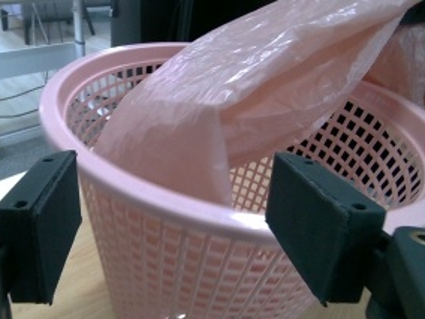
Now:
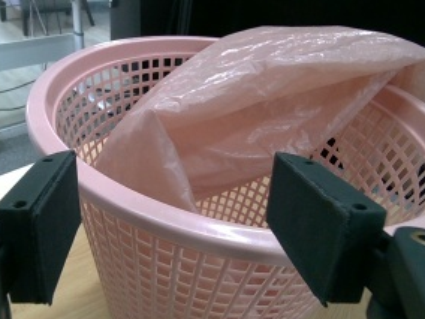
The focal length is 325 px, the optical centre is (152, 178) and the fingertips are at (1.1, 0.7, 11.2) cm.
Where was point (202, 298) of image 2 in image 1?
[206, 288]
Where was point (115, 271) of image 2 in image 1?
[122, 265]
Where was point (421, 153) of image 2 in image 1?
[412, 151]
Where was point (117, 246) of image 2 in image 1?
[125, 238]
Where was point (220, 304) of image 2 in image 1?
[223, 294]
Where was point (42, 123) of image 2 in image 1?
[56, 123]
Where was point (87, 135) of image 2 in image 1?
[88, 142]
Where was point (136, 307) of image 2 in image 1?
[142, 300]
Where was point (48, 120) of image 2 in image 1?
[61, 120]
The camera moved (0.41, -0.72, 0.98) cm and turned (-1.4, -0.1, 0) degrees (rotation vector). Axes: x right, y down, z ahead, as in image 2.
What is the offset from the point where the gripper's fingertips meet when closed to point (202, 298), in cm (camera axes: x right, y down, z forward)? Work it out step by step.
In image 1: (206, 288)
Lens distortion: small
With the camera's turn undone = (206, 288) rotated by (1.4, 0.1, 0) degrees = (206, 279)
Parallax in y = 279 − 298 = -19 px
Pixels from centre = 279 − 178 = 101 px
Depth = (focal length × move down − pixels from centre × move ahead) ÷ parallax = (325 × (-0.72) − 101 × 0.98) ÷ (-19) = (-234 − 98.98) ÷ (-19) = -332.98 ÷ (-19) = 17.5 cm
Right of the camera = (x − centre x) × depth ÷ focal length = (202 − 152) × 17.5 ÷ 325 = 2.7 cm
Down from the camera = (y − centre y) × depth ÷ focal length = (298 − 178) × 17.5 ÷ 325 = 6.5 cm
Offset = (right, down, depth) − fingertips = (2.7, 6.5, 17.5) − (1.1, 0.7, 11.2) = (1.6, 5.8, 6.3) cm
Between the fingers? no
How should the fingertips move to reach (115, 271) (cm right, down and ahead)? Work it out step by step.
In image 1: (122, 265)
Lens distortion: small, but the parallax is too slight for a reliable depth
Depth ≈ 20.3 cm
Right of the camera = (x − centre x) × depth ÷ focal length = (115 − 152) × 20.3 ÷ 325 = -2.3 cm
Down from the camera = (y − centre y) × depth ÷ focal length = (271 − 178) × 20.3 ÷ 325 = 5.8 cm
Offset = (right, down, depth) − fingertips = (-2.3, 5.8, 20.3) − (1.1, 0.7, 11.2) = (-3.4, 5.1, 9.1) cm
Between the fingers? no
